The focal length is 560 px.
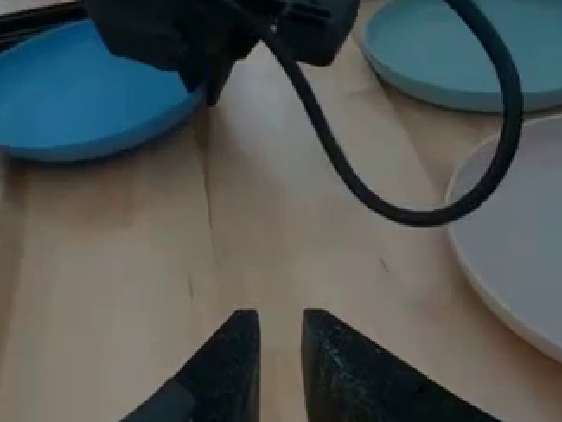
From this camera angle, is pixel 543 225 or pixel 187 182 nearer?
pixel 543 225

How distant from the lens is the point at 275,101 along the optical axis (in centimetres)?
42.9

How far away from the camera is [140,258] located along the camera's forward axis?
313mm

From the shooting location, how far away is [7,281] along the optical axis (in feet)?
1.00

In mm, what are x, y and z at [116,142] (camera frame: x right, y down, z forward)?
(-108, -45, 364)

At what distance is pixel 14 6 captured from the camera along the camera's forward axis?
1.946 ft

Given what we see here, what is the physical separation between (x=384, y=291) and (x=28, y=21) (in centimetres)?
46.5

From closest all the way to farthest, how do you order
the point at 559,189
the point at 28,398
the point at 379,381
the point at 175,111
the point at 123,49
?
the point at 379,381 < the point at 28,398 < the point at 123,49 < the point at 559,189 < the point at 175,111

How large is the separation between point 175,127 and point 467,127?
0.20m

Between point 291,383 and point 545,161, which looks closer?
point 291,383

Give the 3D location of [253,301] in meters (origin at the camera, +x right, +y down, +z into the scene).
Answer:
(-0.014, 0.046, 0.284)

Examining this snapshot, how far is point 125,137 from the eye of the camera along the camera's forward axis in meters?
0.36

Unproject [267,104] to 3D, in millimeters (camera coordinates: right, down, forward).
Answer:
(-11, -79, 425)

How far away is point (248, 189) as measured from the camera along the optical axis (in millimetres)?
352

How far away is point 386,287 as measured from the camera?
0.938 feet

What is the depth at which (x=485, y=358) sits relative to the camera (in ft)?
0.82

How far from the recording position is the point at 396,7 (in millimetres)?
502

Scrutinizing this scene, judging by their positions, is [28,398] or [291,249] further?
[291,249]

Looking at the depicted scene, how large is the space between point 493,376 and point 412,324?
0.04 m

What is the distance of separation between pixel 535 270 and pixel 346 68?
232 millimetres

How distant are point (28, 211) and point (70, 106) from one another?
0.12 meters

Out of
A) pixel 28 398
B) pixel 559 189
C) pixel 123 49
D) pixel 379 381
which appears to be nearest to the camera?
pixel 379 381

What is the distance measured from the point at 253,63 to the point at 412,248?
24.2 centimetres
